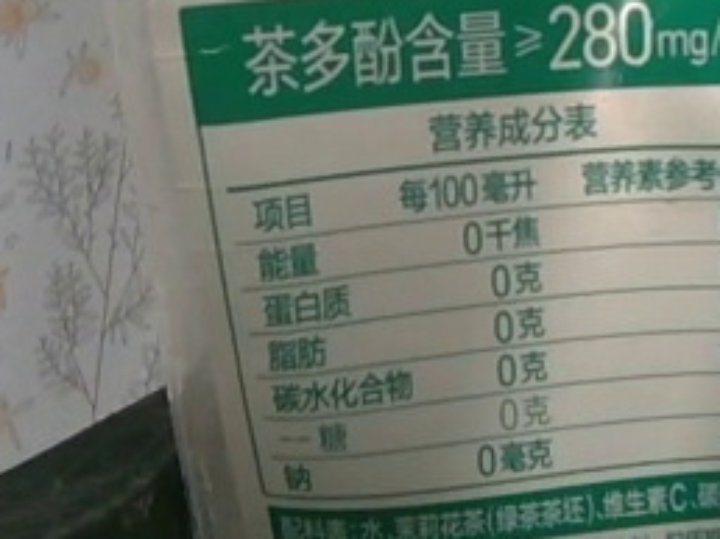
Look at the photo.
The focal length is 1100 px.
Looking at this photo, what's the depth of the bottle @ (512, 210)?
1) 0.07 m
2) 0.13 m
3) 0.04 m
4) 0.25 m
1

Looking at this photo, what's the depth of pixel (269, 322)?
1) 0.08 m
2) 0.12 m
1

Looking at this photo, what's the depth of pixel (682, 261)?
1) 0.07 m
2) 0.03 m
1

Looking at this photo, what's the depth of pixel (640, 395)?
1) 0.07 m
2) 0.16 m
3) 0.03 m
1

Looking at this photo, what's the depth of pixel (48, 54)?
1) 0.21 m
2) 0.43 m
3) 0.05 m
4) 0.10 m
2

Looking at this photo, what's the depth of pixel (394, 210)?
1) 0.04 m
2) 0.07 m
2

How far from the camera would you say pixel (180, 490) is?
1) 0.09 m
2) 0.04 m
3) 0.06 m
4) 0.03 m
1

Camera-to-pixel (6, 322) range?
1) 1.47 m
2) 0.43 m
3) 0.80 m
2

